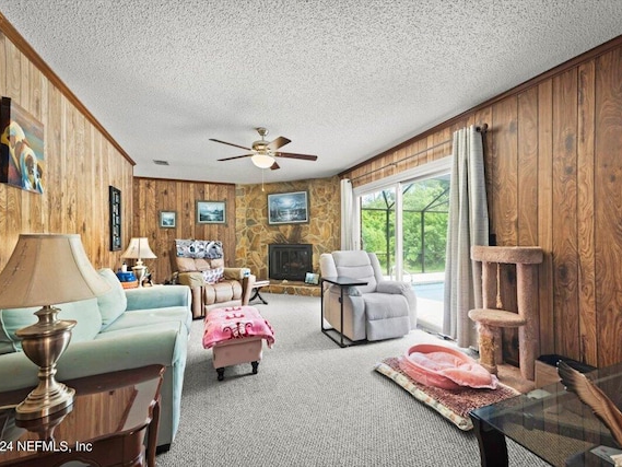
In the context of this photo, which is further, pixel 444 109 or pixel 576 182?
pixel 444 109

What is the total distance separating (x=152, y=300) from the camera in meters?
2.87

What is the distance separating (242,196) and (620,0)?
5891 millimetres

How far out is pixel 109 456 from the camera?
971mm

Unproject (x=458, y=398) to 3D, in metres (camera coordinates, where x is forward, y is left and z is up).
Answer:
(1.88, -0.99, -1.11)

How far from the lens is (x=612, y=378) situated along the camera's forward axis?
137 centimetres

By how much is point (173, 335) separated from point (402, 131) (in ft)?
10.5

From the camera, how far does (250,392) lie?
218 centimetres

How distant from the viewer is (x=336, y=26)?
1685mm

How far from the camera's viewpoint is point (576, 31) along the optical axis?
5.60 ft

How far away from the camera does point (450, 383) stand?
1.98 m

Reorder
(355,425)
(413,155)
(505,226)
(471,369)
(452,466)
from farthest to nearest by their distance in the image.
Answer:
(413,155)
(505,226)
(471,369)
(355,425)
(452,466)

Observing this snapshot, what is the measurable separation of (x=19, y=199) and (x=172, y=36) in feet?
4.66

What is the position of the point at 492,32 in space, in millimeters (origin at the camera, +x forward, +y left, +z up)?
(1717, -1122, 1240)

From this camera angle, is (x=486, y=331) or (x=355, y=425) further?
(x=486, y=331)

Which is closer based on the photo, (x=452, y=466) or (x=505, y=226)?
(x=452, y=466)

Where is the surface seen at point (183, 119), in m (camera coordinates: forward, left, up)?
(3.08, 1.34, 1.20)

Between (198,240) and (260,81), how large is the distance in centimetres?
426

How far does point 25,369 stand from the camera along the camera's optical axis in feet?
4.28

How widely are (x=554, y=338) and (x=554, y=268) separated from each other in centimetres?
55

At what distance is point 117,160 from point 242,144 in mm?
1785

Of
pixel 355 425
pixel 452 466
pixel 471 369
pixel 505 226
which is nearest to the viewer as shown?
pixel 452 466

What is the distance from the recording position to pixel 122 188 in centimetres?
444
